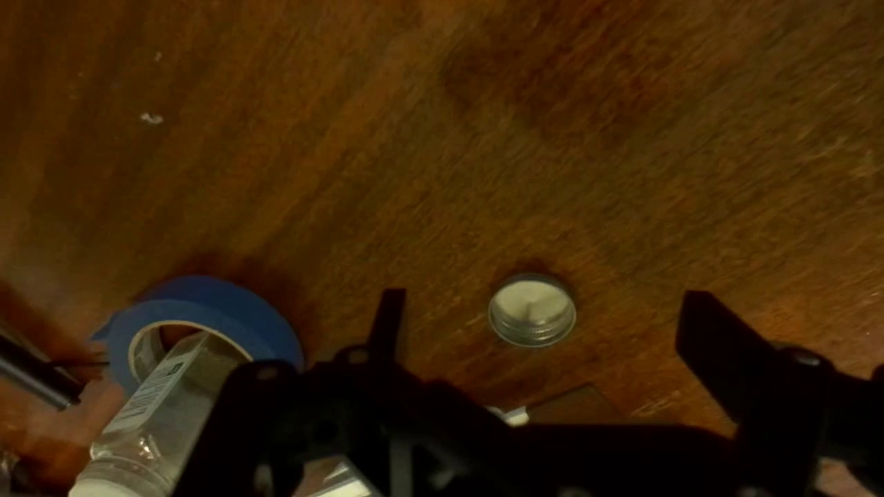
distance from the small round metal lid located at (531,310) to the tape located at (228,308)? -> 0.163 meters
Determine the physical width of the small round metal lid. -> 0.046 meters
